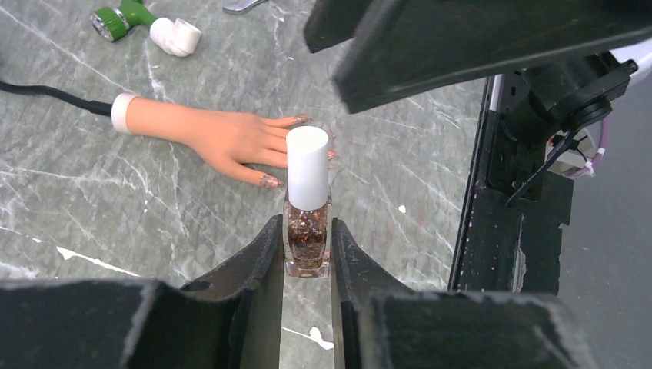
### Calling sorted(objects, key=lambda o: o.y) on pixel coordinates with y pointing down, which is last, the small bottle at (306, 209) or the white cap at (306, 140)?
The small bottle.

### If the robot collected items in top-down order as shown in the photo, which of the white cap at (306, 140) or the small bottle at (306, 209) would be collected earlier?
The white cap.

